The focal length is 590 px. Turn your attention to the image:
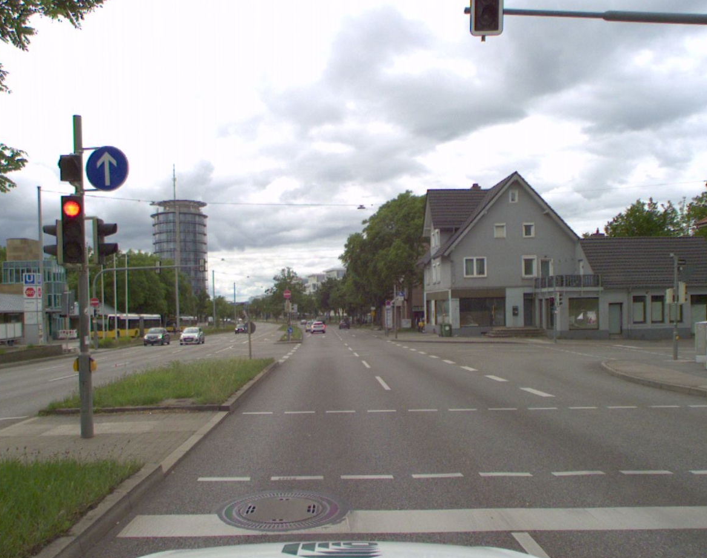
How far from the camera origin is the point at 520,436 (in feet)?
25.0

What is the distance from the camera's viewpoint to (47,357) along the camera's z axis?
3110cm

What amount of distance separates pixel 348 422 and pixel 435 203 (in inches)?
1632

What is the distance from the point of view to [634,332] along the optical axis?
40.5m

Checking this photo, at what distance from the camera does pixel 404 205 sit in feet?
206

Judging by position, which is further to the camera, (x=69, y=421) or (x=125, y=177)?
(x=69, y=421)

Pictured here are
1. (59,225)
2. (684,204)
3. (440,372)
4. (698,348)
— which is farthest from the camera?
(684,204)

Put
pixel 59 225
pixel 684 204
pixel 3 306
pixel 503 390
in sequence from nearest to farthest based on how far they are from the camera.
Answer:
pixel 59 225 < pixel 503 390 < pixel 3 306 < pixel 684 204

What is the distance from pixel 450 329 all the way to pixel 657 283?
550 inches

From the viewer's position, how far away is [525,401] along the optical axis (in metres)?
10.9

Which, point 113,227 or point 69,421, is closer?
point 113,227

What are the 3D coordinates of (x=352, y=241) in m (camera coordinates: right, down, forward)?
(-0.26, -3.78, 62.38)

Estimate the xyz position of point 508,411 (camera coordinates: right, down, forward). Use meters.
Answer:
(2.55, 2.20, 9.81)

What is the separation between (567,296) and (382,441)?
35.9 meters

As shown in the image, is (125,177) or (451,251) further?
(451,251)

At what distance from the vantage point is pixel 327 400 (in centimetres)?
1109

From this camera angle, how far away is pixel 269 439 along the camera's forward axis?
7466 millimetres

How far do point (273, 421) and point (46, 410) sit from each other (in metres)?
3.92

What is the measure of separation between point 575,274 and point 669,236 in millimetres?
9508

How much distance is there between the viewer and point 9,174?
143 inches

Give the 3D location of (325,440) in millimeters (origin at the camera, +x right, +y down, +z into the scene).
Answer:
(-381, 2084, 7484)

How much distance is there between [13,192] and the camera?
376cm

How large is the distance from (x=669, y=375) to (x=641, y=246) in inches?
1266
